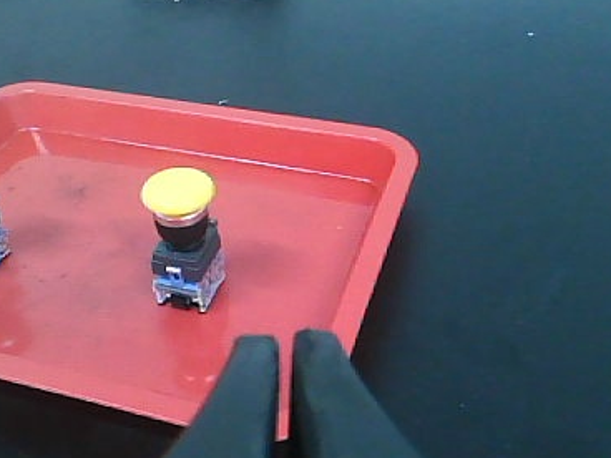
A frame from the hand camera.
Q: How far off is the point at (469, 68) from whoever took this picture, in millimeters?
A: It's about 681 mm away.
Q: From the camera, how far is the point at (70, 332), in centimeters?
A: Approximately 45.5 cm.
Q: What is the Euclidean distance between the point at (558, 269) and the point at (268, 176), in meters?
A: Straight line: 0.199 m.
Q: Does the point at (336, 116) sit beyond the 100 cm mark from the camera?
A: no
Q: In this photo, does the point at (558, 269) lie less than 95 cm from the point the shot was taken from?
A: yes
